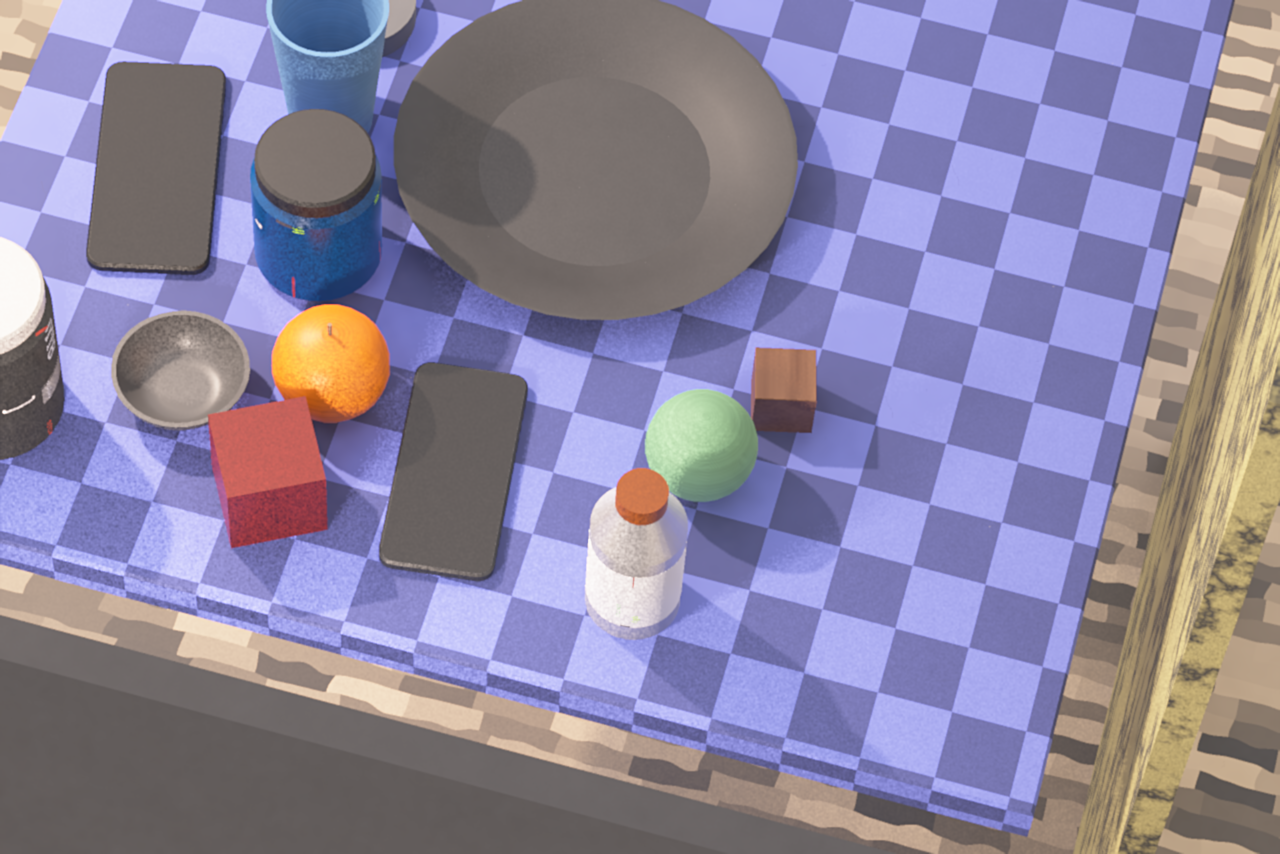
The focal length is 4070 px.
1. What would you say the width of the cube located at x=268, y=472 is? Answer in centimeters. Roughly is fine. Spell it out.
six centimetres
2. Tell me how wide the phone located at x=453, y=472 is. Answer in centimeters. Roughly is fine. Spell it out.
seven centimetres
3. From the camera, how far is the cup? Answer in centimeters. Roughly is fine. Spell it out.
two hundred forty-five centimetres
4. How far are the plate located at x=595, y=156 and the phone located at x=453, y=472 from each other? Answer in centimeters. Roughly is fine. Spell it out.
twenty-five centimetres
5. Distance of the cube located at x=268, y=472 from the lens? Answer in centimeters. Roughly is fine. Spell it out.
two hundred thirty-five centimetres
